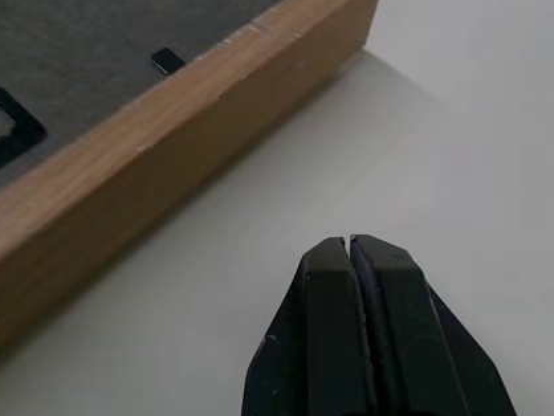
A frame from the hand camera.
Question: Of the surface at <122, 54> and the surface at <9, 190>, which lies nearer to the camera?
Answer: the surface at <9, 190>

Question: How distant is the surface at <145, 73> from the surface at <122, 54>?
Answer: 0.8 centimetres

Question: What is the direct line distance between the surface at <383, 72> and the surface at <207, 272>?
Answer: 7.5 centimetres

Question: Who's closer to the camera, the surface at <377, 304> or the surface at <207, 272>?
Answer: the surface at <377, 304>

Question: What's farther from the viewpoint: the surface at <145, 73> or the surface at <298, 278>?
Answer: the surface at <145, 73>

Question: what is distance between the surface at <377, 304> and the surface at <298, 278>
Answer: 1.4 centimetres

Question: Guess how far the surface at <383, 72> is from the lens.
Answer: 14.4 centimetres

